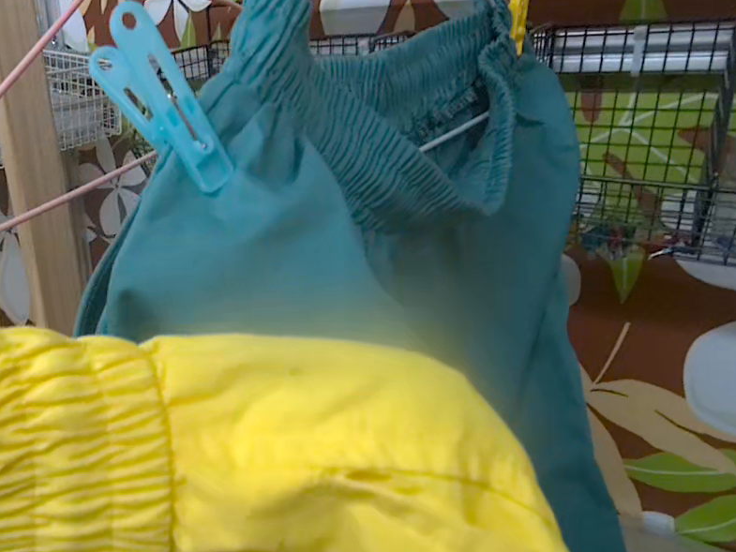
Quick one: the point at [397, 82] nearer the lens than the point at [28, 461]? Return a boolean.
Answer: False
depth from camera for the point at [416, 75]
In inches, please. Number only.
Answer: 14.4
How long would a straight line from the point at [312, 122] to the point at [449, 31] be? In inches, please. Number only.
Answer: 7.7
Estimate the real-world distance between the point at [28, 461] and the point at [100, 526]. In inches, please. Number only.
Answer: 0.8
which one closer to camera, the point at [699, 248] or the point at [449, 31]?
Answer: point at [449, 31]
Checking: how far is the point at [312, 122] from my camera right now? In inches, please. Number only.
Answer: 8.6
